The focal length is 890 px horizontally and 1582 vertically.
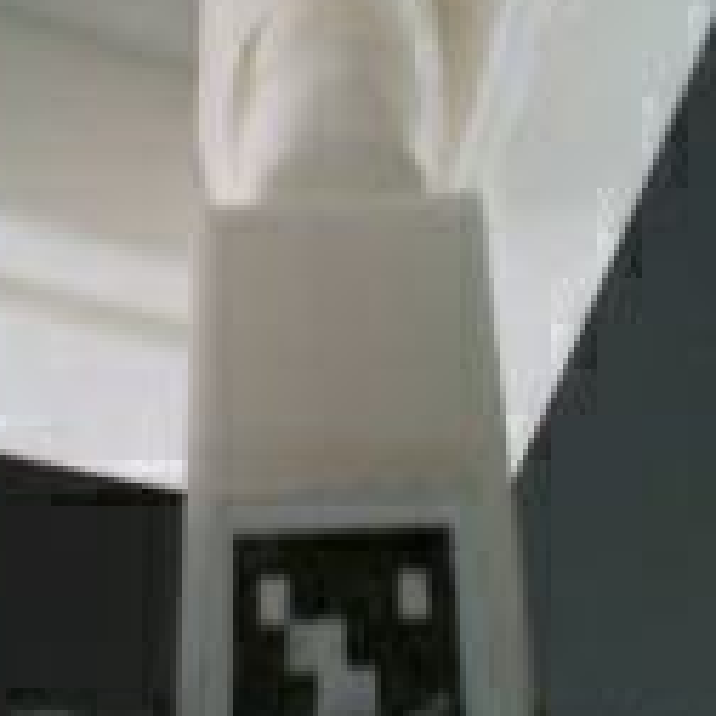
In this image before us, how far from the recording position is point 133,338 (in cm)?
13.4

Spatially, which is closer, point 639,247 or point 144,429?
point 144,429

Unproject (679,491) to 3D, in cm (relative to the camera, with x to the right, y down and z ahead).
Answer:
(7.3, 1.7, 21.4)

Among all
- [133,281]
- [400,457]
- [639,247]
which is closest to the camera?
[400,457]

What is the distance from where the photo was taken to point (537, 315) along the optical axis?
0.141m

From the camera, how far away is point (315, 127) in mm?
90

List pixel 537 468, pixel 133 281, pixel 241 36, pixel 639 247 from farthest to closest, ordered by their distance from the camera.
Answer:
1. pixel 537 468
2. pixel 639 247
3. pixel 133 281
4. pixel 241 36

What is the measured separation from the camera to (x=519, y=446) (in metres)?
0.155

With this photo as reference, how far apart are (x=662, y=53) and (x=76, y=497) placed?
131 mm

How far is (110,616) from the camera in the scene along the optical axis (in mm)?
215

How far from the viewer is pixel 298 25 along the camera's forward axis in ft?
0.335

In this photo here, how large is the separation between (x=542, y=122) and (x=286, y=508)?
6.3 centimetres

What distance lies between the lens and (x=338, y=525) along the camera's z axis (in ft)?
0.246

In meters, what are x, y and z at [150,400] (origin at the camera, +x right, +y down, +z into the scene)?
(-0.033, 0.004, 0.141)

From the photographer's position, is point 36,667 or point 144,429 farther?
point 36,667

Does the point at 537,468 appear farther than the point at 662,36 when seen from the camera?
Yes

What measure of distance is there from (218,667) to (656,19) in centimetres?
7.8

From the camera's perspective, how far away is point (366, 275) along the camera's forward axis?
81mm

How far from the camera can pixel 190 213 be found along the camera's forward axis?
0.435 ft

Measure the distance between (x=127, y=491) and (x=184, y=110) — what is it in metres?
0.071

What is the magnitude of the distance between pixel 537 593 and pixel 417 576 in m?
0.159

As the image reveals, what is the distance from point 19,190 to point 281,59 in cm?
4.7

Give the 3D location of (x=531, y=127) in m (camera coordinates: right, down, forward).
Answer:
(0.024, -0.018, 0.124)
